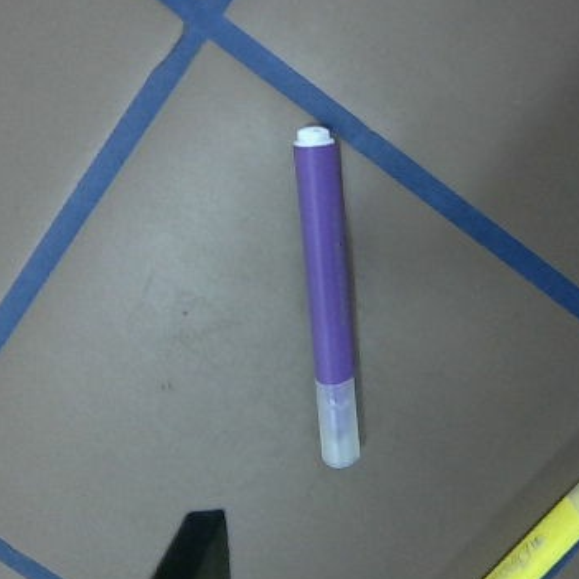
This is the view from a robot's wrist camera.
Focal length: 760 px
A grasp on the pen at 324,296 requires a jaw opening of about 1.8 centimeters.
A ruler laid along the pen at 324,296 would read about 13.8 centimeters.
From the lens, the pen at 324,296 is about 29.3 centimeters away.
